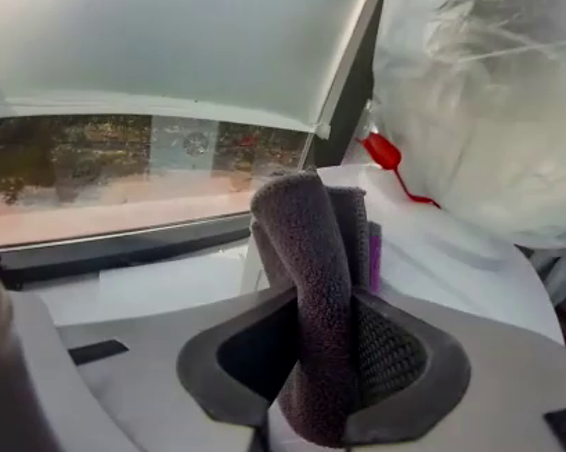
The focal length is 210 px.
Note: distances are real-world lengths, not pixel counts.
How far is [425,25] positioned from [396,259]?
0.551ft

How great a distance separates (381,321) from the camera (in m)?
0.075

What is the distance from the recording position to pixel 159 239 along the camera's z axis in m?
0.593

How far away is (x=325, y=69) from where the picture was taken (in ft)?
1.883

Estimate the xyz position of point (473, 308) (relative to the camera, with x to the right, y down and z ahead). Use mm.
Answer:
(118, 61, 100)

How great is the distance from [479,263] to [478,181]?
0.234 feet

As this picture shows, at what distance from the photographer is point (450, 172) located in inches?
4.49

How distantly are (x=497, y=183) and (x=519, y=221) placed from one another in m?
0.037

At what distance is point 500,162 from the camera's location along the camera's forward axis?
0.268ft

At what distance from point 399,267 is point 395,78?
0.149 metres

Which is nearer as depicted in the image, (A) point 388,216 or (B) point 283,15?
(A) point 388,216

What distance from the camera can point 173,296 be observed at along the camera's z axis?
20.60 inches

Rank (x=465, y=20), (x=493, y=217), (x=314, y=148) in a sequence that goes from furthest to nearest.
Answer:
(x=314, y=148)
(x=493, y=217)
(x=465, y=20)

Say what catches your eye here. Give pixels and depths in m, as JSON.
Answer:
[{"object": "dark grey terry cloth", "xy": [314, 267], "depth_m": 0.090}]

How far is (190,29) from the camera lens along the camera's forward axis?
331 mm

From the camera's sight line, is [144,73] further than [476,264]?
Yes

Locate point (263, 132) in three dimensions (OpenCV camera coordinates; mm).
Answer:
(-80, -338, 720)

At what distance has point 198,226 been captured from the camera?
68.0cm
